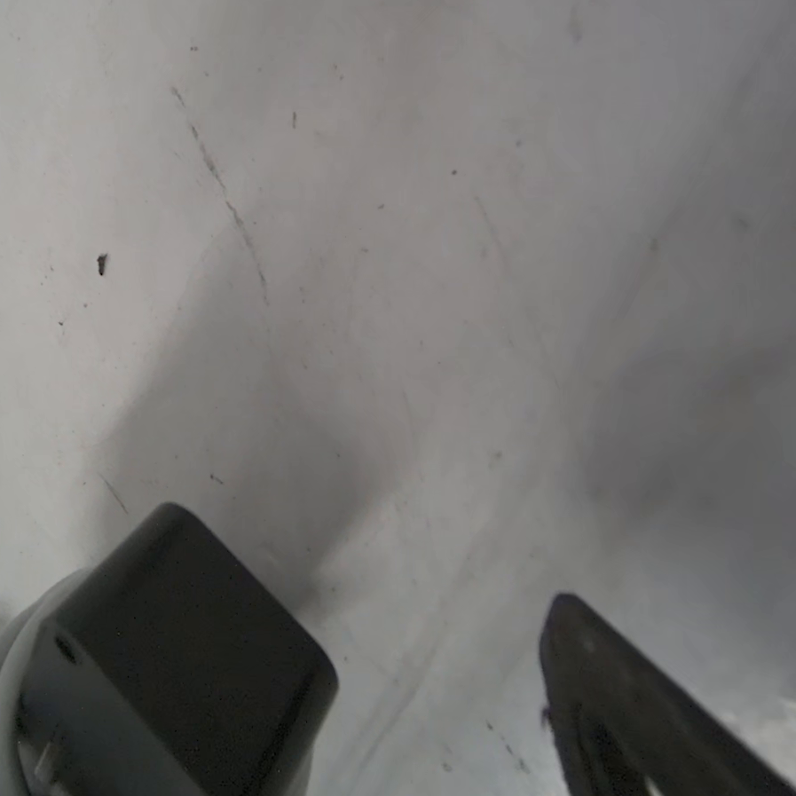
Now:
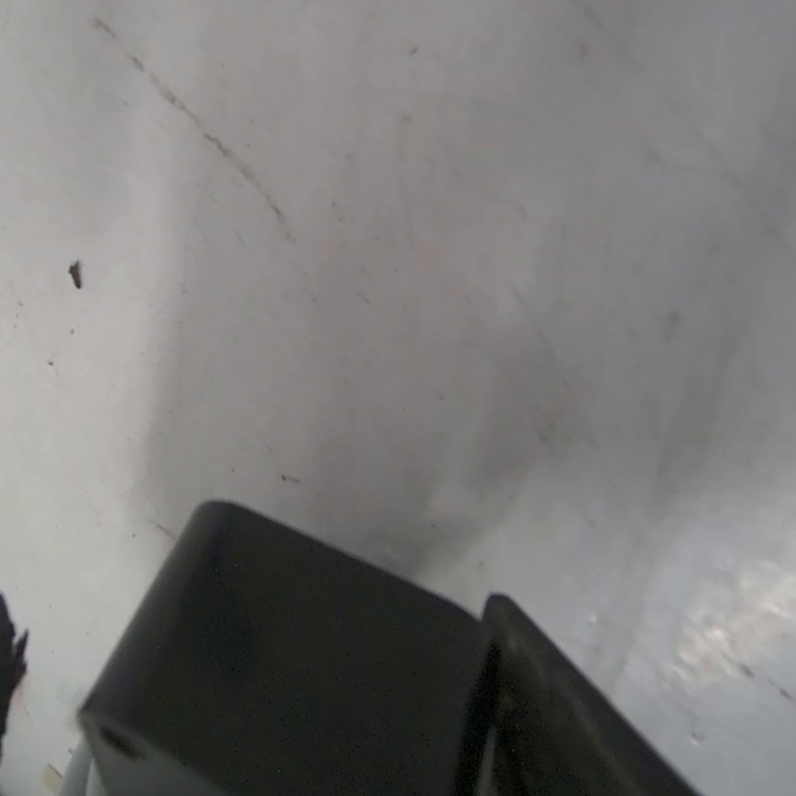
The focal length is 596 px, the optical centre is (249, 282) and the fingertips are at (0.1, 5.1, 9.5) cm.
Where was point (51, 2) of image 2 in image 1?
[145, 61]
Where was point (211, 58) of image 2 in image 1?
[246, 150]
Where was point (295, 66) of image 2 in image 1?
[301, 182]
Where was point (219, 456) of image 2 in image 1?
[169, 443]
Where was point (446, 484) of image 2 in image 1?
[335, 549]
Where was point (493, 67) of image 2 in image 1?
[427, 240]
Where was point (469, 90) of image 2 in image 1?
[409, 249]
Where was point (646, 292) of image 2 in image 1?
[486, 430]
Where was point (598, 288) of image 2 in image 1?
[457, 416]
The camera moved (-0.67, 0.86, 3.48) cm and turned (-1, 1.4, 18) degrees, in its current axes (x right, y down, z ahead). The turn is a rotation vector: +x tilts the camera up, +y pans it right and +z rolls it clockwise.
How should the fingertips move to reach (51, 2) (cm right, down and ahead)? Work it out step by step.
Match in image 1: (145, 61)
Lens distortion: small
Without the rotation = (145, 61) rotated by (1, -1.4, -18) degrees = (64, 94)
Shift in y = 94 − 2 = 92 px
Pixels from centre = 94 − 282 = -188 px
Depth = (focal length × move down − pixels from centre × move ahead) / shift = (596 × 0.86 − (-188) × 3.48) / 92 = (512.56 − (-654.24)) / 92 = 1166.8 / 92 = 12.7 cm
Right of the camera ≈ -4.2 cm
Down from the camera ≈ -5.6 cm
From the fingertips = (right, down, depth) − fingertips = (-4.2, -5.6, 12.7) − (0.1, 5.1, 9.5) = (-4.3, -10.7, 3.2) cm
Would the fingertips close on that exact spot? no
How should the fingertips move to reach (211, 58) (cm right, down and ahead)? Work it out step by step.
Match in image 1: (246, 150)
Lens distortion: small
Without the rotation = (246, 150) rotated by (1, -1.4, -18) degrees = (189, 149)
Shift in y = 149 − 58 = 91 px
Pixels from centre = 149 − 282 = -133 px
Depth = (focal length × move down − pixels from centre × move ahead) / shift = (596 × 0.86 − (-133) × 3.48) / 91 = (512.56 − (-462.84)) / 91 = 975.4 / 91 = 10.7 cm
Right of the camera ≈ -0.7 cm
Down from the camera ≈ -3.8 cm
From the fingertips = (right, down, depth) − fingertips = (-0.7, -3.8, 10.7) − (0.1, 5.1, 9.5) = (-0.8, -8.9, 1.2) cm
Would the fingertips close on that exact spot? no
